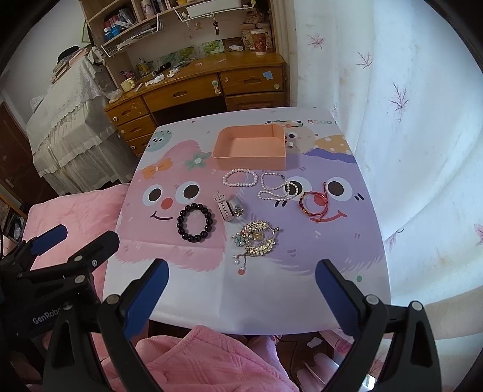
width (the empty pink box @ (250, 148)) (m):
0.187
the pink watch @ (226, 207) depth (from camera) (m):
0.401
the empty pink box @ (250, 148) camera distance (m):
0.488
